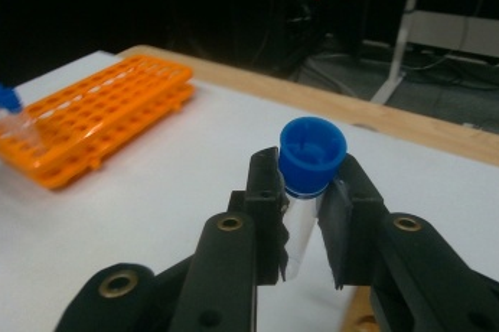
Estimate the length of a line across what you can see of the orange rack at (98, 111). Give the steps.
Actual size ≈ 23.4 cm
Edge pixels: (9, 163), (190, 75)
Apparent size = sqrt((190 - 9)^2 + (163 - 75)^2) = 201 px
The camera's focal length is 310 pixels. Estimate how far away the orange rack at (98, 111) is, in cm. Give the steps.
Distance from the camera = focal length * actual size / apparent size = 310 * 23.4 / 201 = 36.1 cm
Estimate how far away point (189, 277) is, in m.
0.055
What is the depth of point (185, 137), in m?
0.407
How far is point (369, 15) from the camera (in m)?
1.949
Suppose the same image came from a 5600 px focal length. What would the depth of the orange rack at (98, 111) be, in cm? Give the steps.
Distance from the camera = focal length * actual size / apparent size = 5600 * 23.4 / 201 = 651.9 cm
